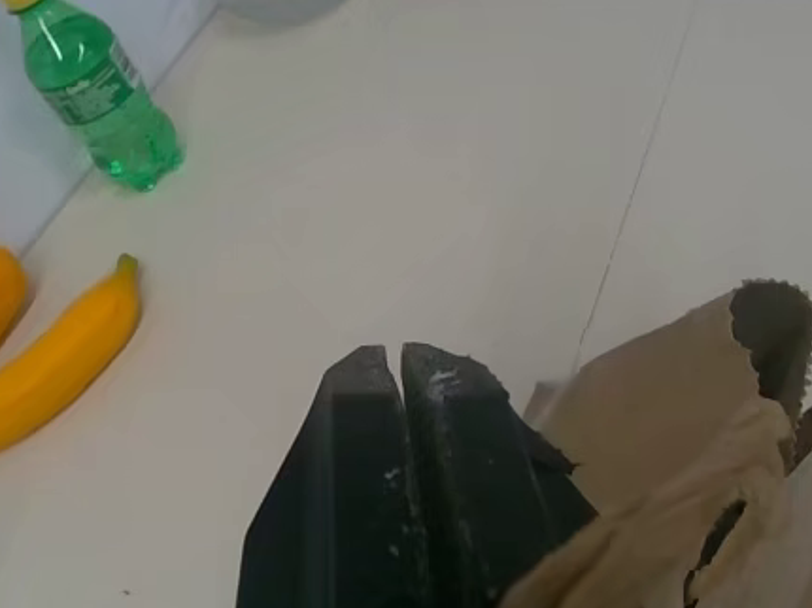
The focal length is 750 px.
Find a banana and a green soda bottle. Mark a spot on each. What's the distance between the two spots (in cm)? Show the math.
Banana: pixel (17, 401), depth: about 41.9 cm
Green soda bottle: pixel (80, 70), depth: about 46.6 cm
Gap in the image plane: about 20.2 cm
Depth gap = 46.6 - 41.9 = 4.7 cm
Total distance = sqrt(gap in the image plane^2 + depth gap^2) = sqrt(20.2^2 + 4.7^2) = 20.7 cm
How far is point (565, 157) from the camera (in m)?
0.413
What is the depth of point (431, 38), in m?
0.531
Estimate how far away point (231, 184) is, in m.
0.511
